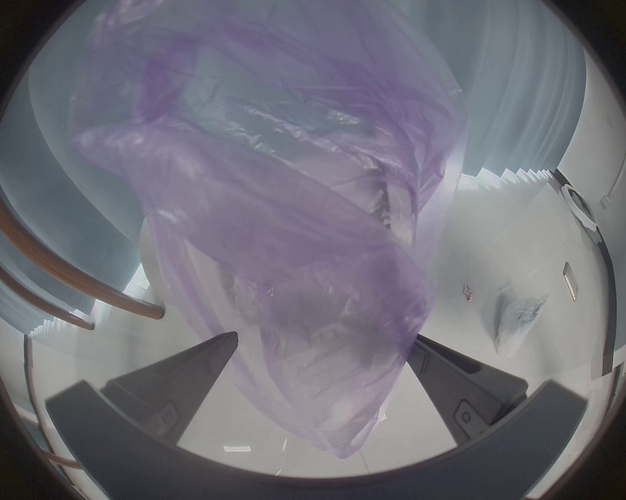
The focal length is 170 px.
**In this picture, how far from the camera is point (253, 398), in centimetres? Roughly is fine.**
18cm

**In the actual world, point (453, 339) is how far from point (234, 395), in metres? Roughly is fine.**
0.35m

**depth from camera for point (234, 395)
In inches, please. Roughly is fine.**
7in

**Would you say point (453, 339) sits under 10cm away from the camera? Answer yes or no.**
no

